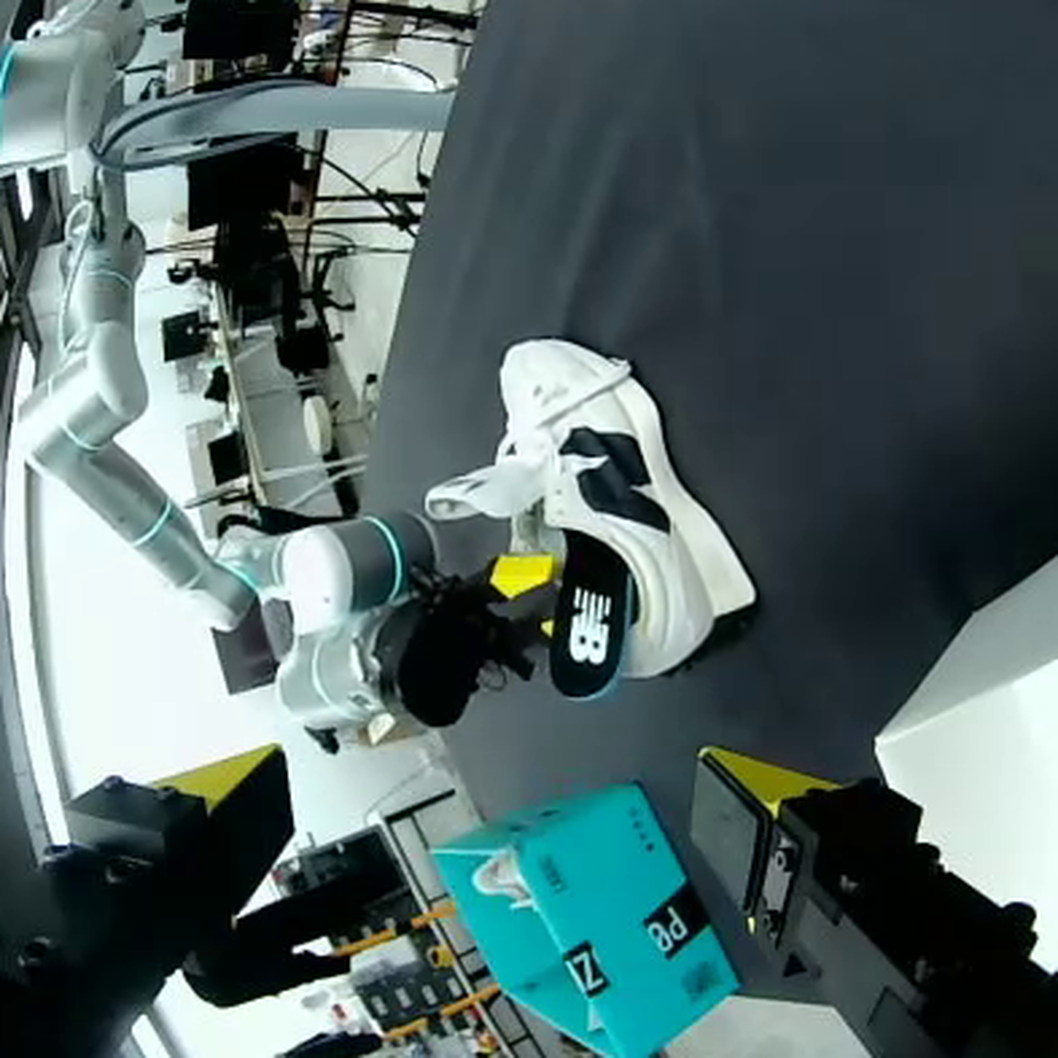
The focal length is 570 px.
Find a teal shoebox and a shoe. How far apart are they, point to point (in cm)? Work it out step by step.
Teal shoebox: pixel (615, 954), depth ≈ 43.2 cm
Shoe: pixel (585, 437), depth ≈ 39.2 cm
Gap in the image plane ≈ 47.0 cm
Depth gap = 43.2 - 39.2 = 4.0 cm
Straight-line distance = sqrt(gap in the image plane^2 + depth gap^2) = sqrt(47.0^2 + 4.0^2) = 47.2 cm
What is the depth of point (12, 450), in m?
2.969
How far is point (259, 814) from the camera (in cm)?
8.3
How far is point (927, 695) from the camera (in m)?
0.161
